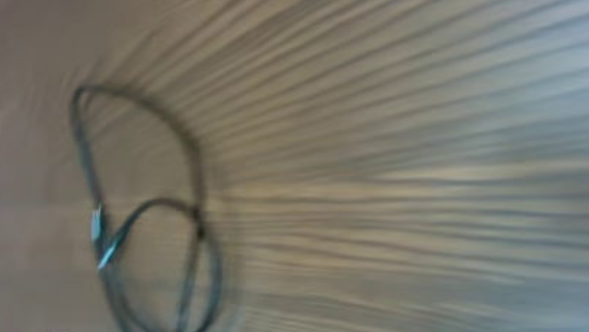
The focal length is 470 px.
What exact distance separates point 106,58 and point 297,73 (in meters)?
0.207

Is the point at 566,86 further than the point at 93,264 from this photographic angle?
No

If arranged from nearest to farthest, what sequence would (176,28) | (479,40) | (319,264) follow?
(479,40), (319,264), (176,28)

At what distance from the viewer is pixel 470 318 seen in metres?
0.221

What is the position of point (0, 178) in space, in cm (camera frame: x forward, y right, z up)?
(62.2, -36.7, -1.7)

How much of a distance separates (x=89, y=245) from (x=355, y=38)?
370mm

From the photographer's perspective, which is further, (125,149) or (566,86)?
(125,149)

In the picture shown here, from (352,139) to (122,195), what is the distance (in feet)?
0.826

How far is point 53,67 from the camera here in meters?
0.474

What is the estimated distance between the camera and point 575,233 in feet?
0.603

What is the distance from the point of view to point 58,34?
1.487 feet

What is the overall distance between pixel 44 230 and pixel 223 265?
0.315 meters

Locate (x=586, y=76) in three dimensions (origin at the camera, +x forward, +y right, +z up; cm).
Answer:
(17.4, 11.3, 3.5)

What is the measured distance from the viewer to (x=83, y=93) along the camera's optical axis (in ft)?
1.447

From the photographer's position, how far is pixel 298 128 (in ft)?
0.909

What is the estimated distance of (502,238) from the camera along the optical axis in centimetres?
20.5

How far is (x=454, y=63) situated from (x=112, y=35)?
29.0 centimetres

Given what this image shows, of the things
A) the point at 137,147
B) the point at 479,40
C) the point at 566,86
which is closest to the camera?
the point at 566,86

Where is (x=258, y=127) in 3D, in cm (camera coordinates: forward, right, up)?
(29.9, -2.2, 2.4)

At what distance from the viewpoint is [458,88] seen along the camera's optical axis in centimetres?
20.9

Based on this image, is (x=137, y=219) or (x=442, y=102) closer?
(x=442, y=102)

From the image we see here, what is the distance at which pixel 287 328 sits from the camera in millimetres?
310

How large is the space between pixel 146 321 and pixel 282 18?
0.307 metres
